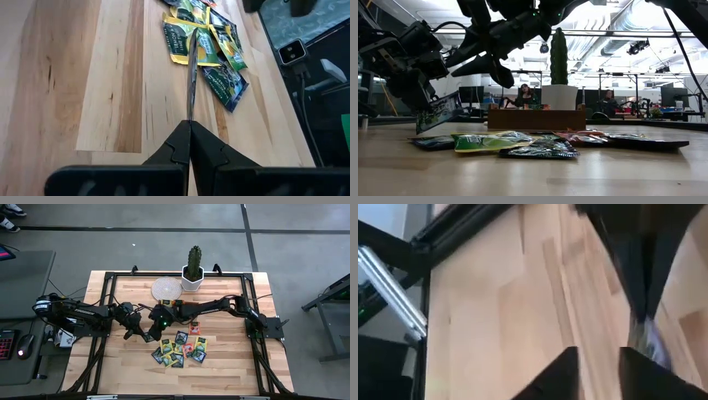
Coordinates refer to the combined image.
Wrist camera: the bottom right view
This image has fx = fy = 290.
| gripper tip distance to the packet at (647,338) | 0.07 m. |
